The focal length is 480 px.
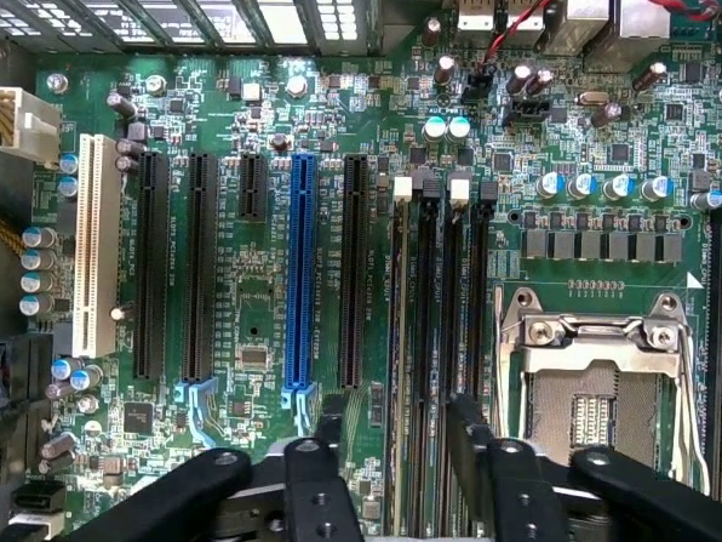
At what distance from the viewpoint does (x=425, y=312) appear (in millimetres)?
186

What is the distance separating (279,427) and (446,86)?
152 millimetres

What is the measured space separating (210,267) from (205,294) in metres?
0.011

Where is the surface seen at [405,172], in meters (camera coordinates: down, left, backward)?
(-0.039, -0.018, -0.190)

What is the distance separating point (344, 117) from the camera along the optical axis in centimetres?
19.2

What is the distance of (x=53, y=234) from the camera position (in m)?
0.193

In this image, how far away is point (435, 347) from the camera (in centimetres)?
18.7

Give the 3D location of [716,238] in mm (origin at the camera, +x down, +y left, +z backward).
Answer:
(-13, -138, -183)

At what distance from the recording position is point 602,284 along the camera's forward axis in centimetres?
18.6

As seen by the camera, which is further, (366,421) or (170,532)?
(366,421)

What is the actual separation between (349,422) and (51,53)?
195 millimetres

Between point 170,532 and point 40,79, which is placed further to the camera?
point 40,79

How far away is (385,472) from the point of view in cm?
18.7

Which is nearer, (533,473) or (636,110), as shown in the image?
(533,473)

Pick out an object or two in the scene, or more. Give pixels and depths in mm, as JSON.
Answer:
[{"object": "ram", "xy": [397, 352], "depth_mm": 187}, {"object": "motherboard", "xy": [278, 256], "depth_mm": 193}]

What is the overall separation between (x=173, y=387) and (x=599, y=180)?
0.190 m

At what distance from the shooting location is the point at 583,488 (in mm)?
101

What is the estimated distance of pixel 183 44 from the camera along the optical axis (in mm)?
189
